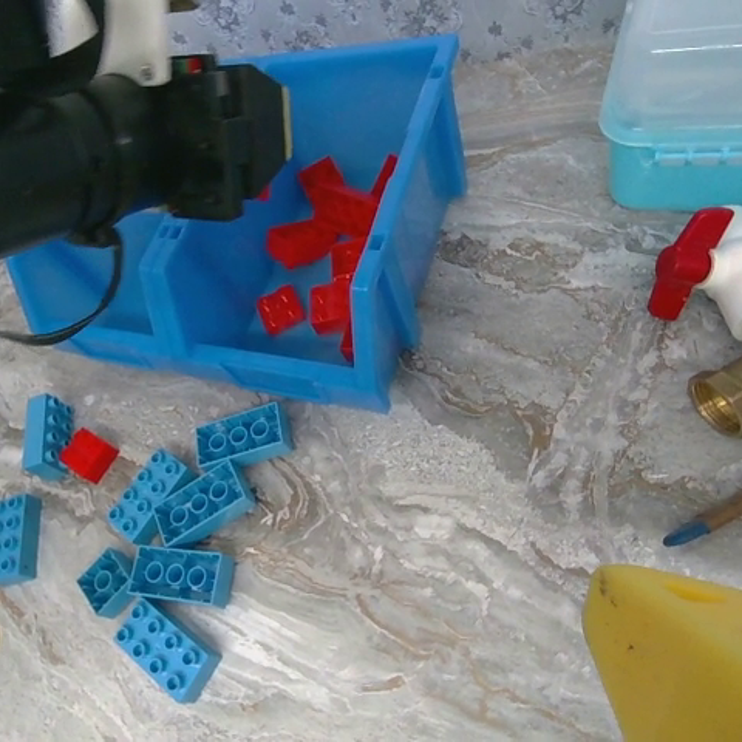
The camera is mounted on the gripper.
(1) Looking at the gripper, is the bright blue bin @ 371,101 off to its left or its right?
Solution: Right
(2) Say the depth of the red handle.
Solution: 33.4 centimetres
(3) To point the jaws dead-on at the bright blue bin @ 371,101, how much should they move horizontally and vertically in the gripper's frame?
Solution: 6.6 centimetres right, then 6.3 centimetres up
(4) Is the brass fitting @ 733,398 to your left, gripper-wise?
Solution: No
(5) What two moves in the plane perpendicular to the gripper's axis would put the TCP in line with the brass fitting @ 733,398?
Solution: 22.9 centimetres right, then 7.0 centimetres down
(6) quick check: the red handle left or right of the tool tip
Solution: Right
